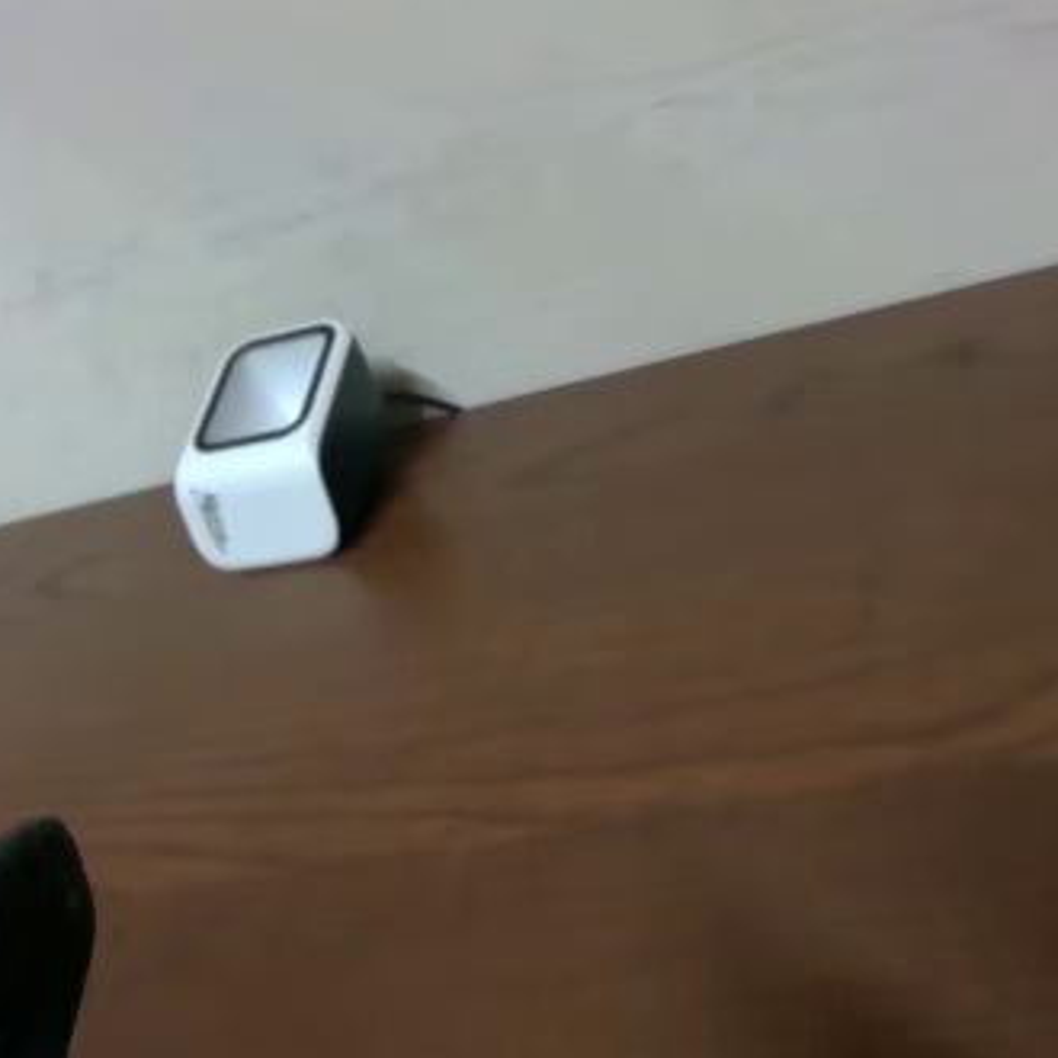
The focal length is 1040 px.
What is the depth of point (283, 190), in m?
0.574
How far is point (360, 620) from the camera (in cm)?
47.6
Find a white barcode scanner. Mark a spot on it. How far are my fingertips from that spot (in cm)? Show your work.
Where the fingertips would meet: pixel (588, 887), depth: about 9.5 cm
White barcode scanner: pixel (283, 463), depth: about 49.9 cm
Forward = object depth - fingertip depth = 49.9 - 9.5 = 40.4 cm
Right of the fingertips: about -14.7 cm
Down from the fingertips: about -5.5 cm
Straight-line distance = sqrt(forward^2 + right^2 + down^2) = sqrt(40.4^2 + (-14.7)^2 + (-5.5)^2) = 43.3 cm
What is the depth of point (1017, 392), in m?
0.476
